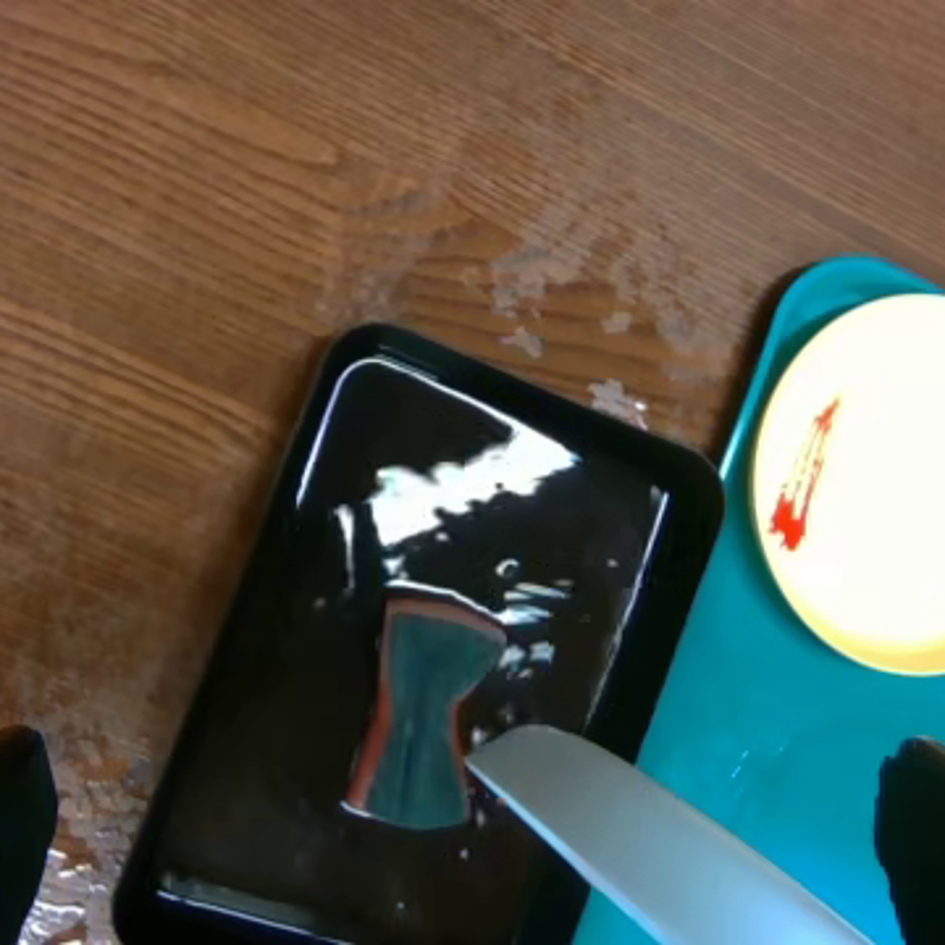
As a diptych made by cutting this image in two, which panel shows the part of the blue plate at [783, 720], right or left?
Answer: Right
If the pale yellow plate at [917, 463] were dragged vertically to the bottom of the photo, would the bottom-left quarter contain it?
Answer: No
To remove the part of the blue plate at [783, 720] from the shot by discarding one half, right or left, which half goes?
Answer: Right
